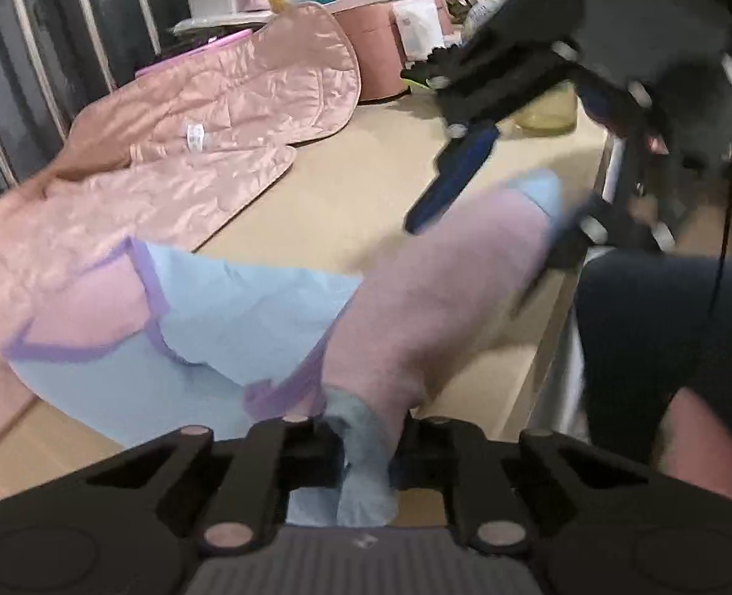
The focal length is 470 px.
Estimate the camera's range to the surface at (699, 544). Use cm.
4.7

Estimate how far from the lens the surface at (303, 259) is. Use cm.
31.6

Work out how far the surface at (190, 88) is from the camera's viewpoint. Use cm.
65.3

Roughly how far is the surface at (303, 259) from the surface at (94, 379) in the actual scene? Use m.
0.161

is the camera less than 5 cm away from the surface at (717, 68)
No.

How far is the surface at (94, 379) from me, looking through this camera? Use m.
0.253

